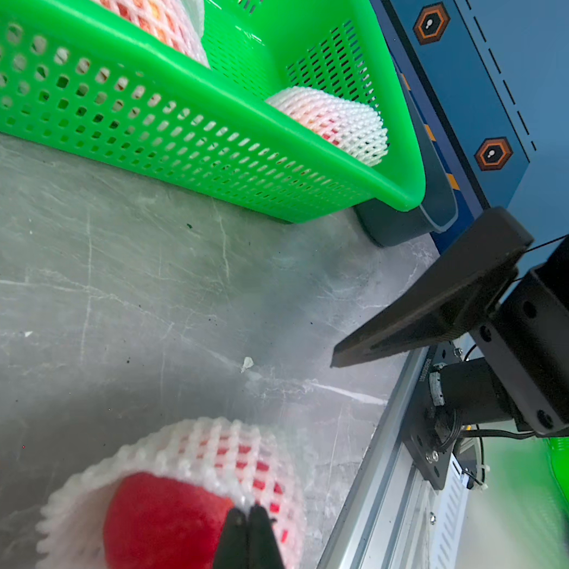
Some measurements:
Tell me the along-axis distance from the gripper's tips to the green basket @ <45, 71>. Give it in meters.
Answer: 0.101
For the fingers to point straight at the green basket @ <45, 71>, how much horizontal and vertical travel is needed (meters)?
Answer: 0.077 left, 0.104 up
